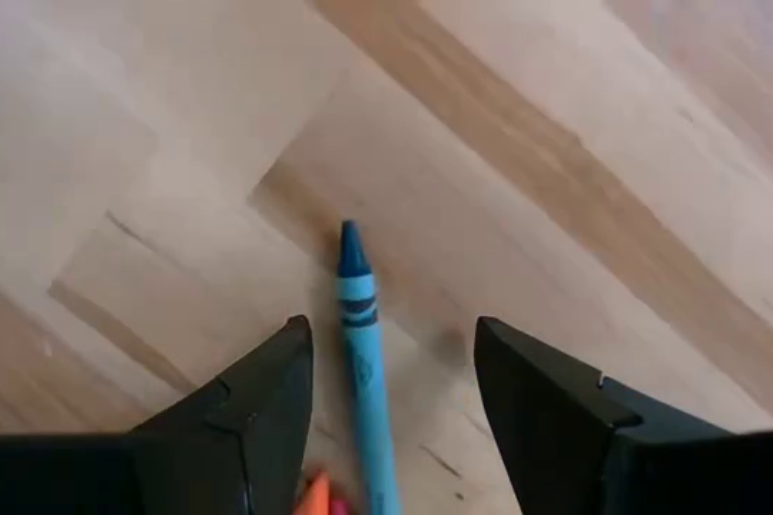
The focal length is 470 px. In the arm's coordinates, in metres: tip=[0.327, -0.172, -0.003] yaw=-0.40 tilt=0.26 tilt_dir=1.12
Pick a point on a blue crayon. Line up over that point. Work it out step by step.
Blue crayon: at (361, 344)
Spot straight below the gripper: (401, 330)
Error right in the picture ≈ -0.010 m
Error up in the picture ≈ -0.002 m
Picture right, in the arm's axes = (cos(yaw), sin(yaw)) = (cos(-0.40), sin(-0.40)) = (0.921, -0.389)
Picture up, in the arm's axes = (-sin(yaw), cos(yaw)) = (0.389, 0.921)
Move = error right × picture right + error up × picture up = -0.010 × (0.921, -0.389) + (-0.002) × (0.389, 0.921) = (-0.010, 0.002) m
Target = tip + move = (0.327, -0.172) + (-0.010, 0.002) = (0.317, -0.170) m
Length of the move = √((-0.010)² + 0.002²) = 0.010 m
Lined up to begin with (within 0.02 m)? 0.010 < 0.02, so yes
